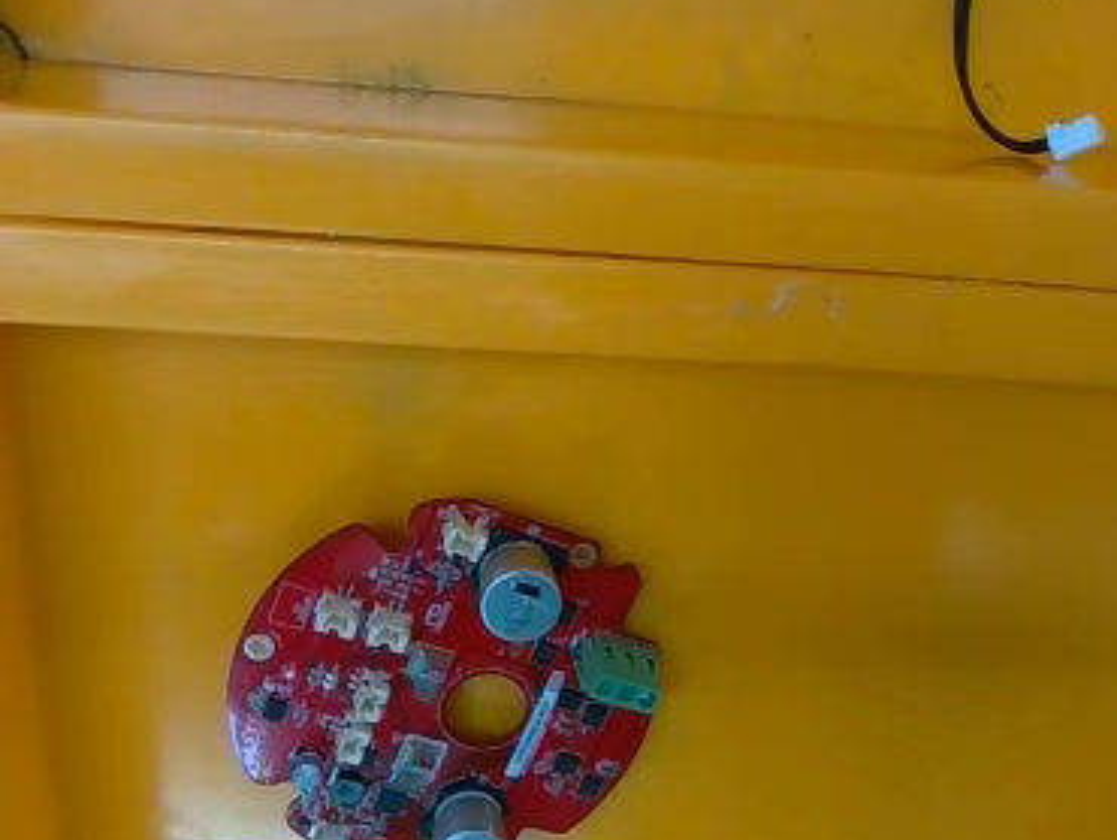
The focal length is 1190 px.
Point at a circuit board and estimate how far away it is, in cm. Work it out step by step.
Location: (348, 678)
Edge pixels: (235, 738), (620, 634)
Size in pixels = √((620 - 235)² + (738 - 634)²) = 399 px
Physical size ≈ 8.5 cm
Distance = focal length × physical size / size in pixels = 1190 × 8.5 / 399 = 25.4 cm
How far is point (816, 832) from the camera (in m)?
0.289
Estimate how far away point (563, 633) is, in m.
0.259
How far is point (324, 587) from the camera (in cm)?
24.3
